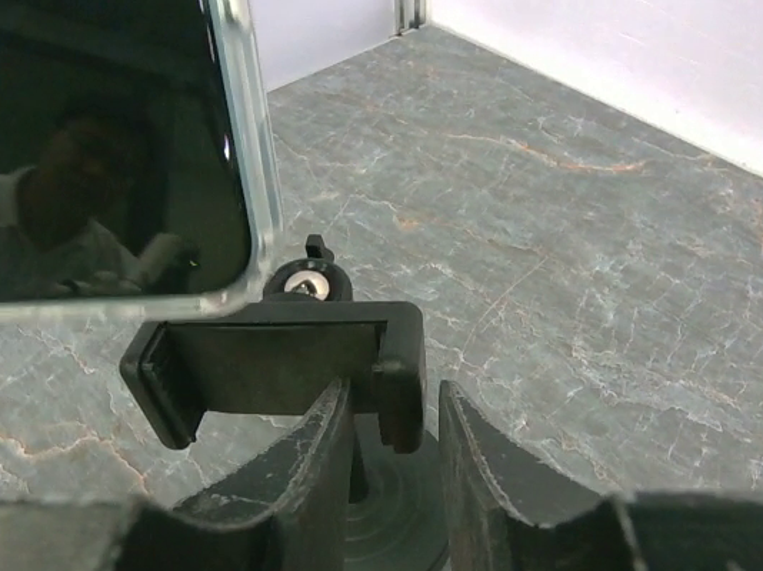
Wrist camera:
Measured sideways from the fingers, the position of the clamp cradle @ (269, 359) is 4 cm to the left.
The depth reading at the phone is 9 cm.
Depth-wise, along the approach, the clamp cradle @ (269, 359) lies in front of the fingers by 1 cm.
